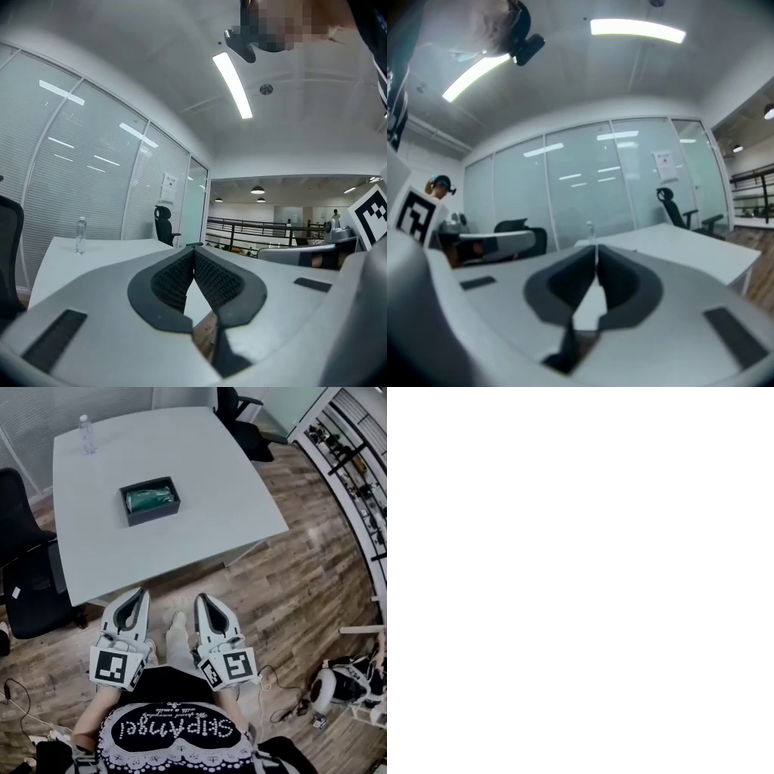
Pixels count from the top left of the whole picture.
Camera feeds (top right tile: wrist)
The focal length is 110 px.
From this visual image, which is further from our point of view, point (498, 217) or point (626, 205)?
point (498, 217)

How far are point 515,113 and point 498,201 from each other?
1814mm

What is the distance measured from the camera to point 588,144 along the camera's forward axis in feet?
5.151

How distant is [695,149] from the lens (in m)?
1.255

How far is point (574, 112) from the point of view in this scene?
5.537 ft

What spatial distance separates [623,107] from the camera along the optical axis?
1.541 meters

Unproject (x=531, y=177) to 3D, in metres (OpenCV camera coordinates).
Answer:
(-0.744, -0.242, 1.679)

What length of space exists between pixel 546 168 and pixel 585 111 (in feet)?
3.794

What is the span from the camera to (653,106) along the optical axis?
1444 millimetres

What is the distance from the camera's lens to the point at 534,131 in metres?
1.787

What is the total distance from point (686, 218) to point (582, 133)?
198.4 cm

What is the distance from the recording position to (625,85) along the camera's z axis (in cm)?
156.6

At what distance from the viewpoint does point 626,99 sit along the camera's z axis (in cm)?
154.7

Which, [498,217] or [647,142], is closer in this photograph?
[647,142]

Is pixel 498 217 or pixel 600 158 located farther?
pixel 498 217

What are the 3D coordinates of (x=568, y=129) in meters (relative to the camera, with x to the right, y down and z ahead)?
(-0.204, -1.006, 1.659)

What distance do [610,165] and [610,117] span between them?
83.7cm
